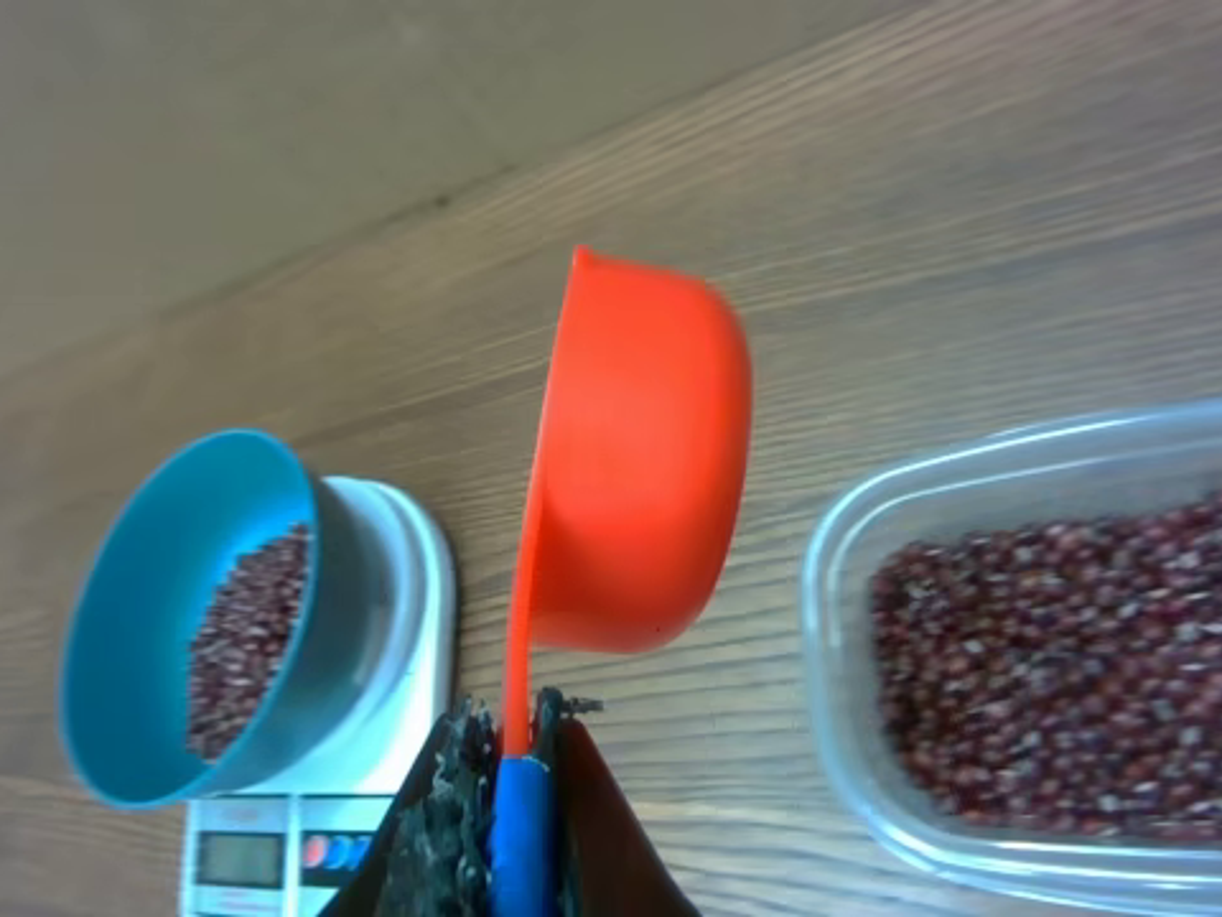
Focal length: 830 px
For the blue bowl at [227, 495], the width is seventeen centimetres.
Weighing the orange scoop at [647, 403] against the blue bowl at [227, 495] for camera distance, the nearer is the orange scoop.
